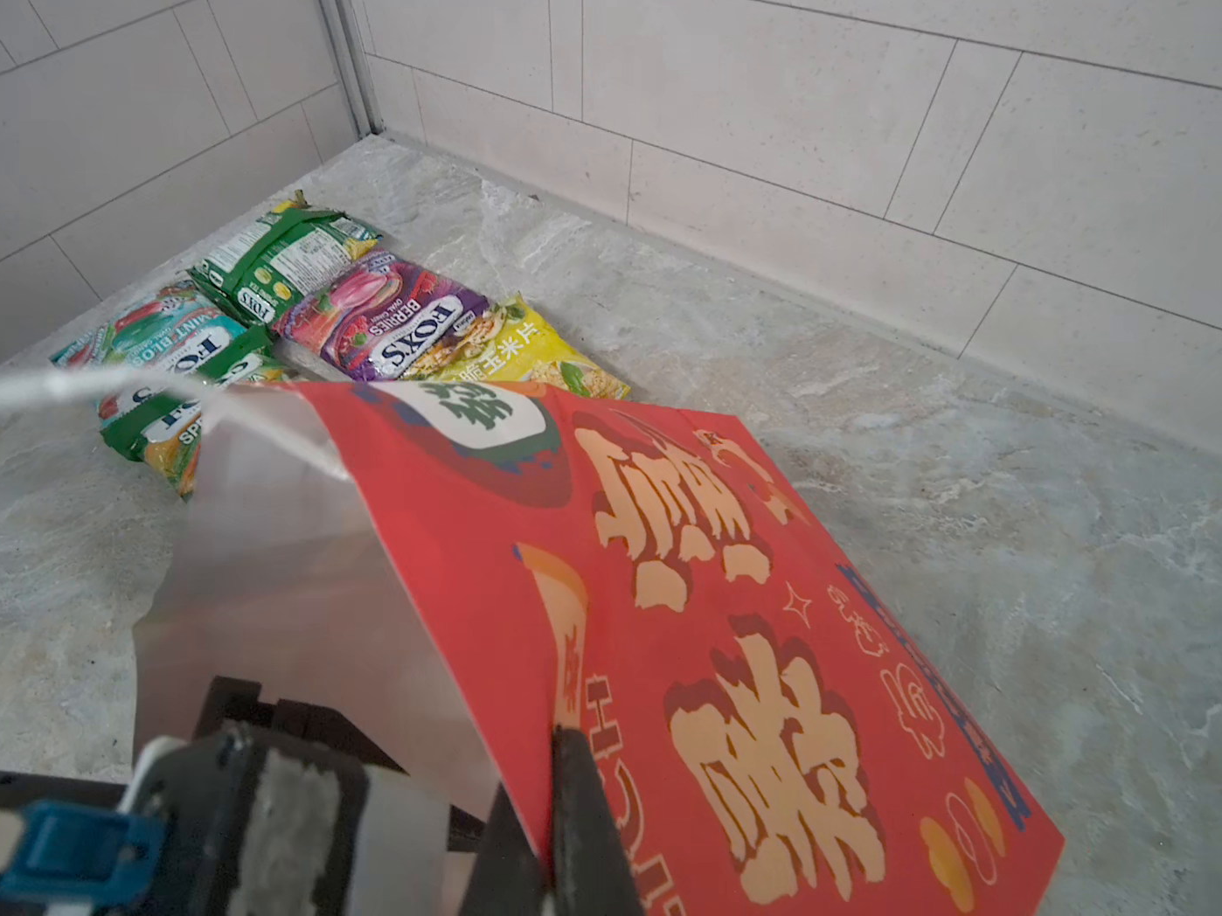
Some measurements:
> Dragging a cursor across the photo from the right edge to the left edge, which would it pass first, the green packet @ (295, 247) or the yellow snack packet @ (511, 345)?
the yellow snack packet
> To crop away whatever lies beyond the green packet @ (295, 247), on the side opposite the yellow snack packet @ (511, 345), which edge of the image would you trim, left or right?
left
